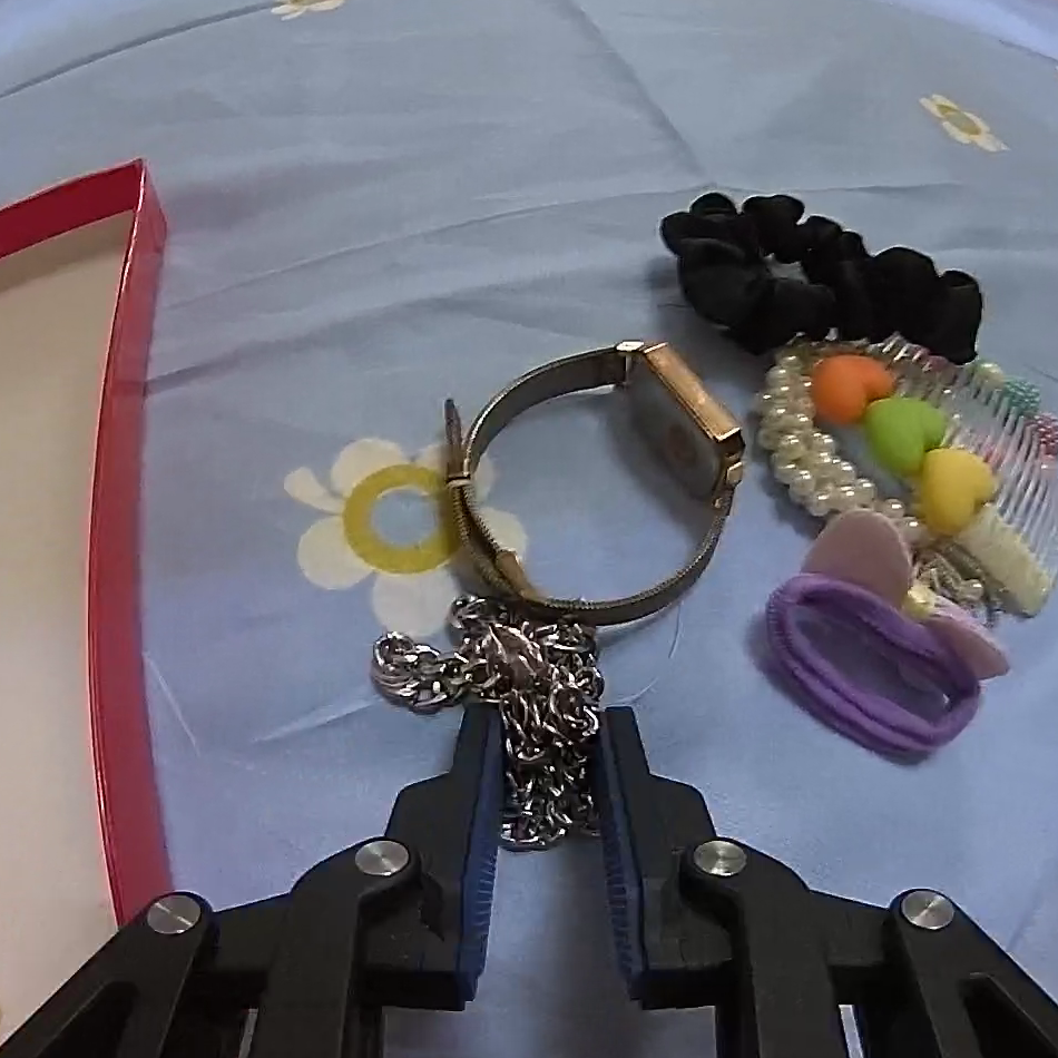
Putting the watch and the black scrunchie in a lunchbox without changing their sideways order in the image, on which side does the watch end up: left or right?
left
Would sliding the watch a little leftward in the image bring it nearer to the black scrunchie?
no
